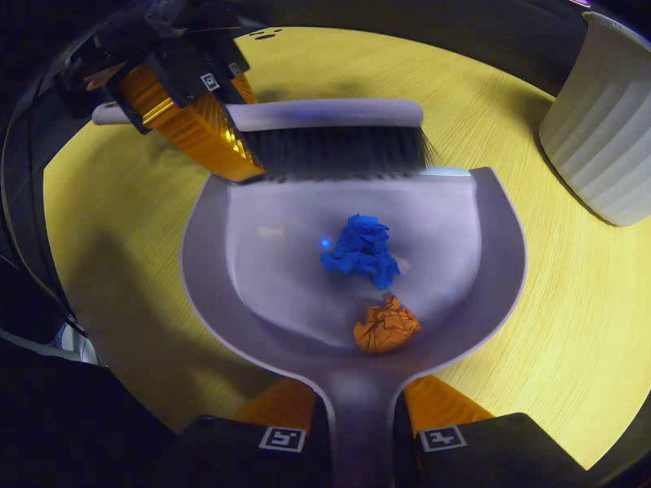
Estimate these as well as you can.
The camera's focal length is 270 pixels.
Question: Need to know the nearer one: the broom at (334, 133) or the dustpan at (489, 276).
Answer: the dustpan

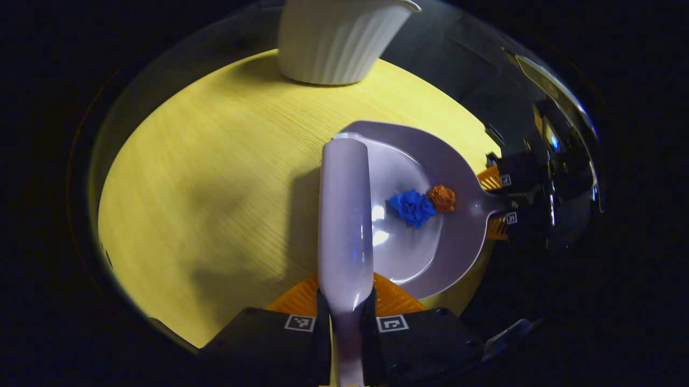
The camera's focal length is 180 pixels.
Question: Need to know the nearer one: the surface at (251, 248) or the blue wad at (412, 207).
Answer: the surface at (251, 248)

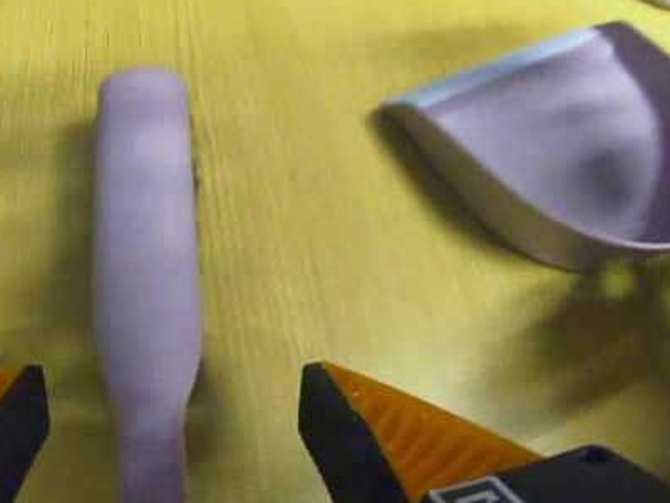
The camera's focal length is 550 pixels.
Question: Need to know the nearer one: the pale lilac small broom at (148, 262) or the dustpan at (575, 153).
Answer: the pale lilac small broom

